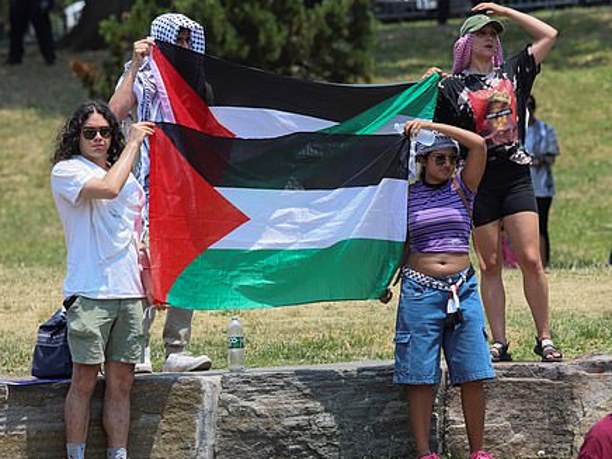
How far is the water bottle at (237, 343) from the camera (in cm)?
1662.5
